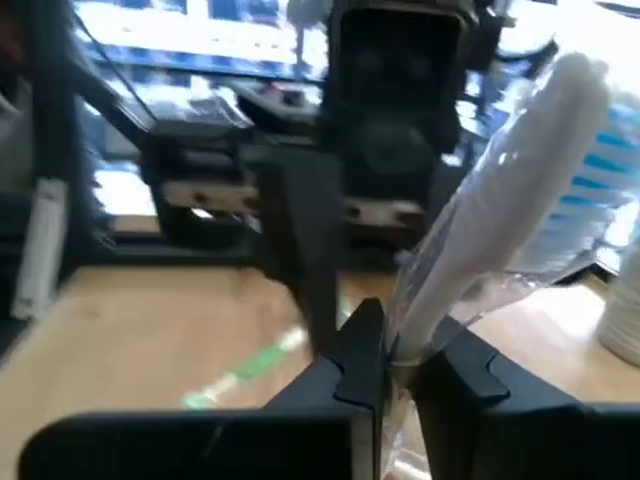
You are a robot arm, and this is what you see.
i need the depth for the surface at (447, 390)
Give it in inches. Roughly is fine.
It's roughly 3 inches from the lens.

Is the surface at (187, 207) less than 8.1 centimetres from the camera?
no

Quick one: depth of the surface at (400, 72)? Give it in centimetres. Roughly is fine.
It's about 16 centimetres away.

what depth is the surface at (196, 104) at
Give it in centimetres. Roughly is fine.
Looks like 118 centimetres.

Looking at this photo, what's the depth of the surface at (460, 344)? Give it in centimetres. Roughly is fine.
Around 8 centimetres.

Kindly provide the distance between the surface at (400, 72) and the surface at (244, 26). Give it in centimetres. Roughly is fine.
Approximately 342 centimetres.

